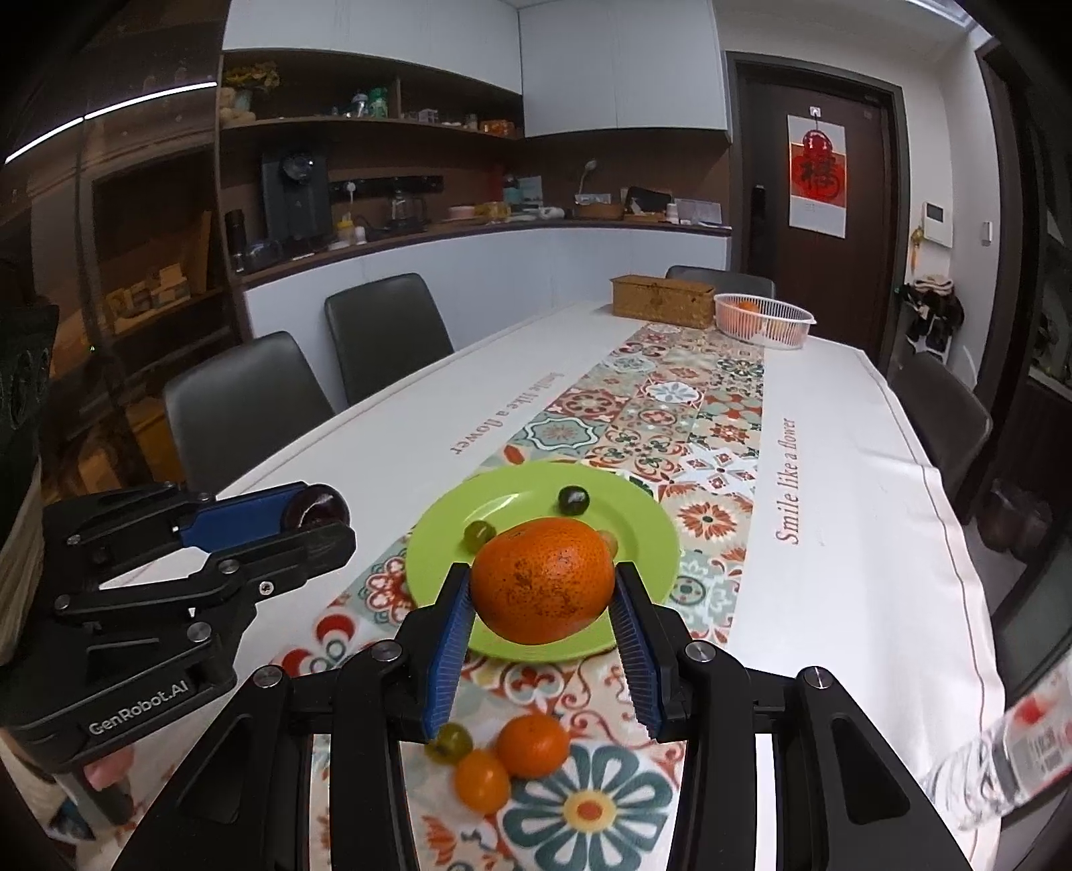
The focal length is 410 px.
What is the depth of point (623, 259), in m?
1.816
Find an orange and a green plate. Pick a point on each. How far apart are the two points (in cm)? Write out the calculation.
Orange: pixel (541, 579), depth ≈ 10.2 cm
Green plate: pixel (504, 497), depth ≈ 39.0 cm
Offset across the image ≈ 3.7 cm
Depth offset = 39.0 − 10.2 = 28.8 cm
Distance = √(offset across the image² + depth offset²) = √(3.7² + 28.8²) = 29.0 cm
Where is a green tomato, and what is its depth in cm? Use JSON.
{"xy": [452, 745], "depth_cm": 18.6}
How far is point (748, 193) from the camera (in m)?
1.654
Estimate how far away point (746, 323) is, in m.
0.808
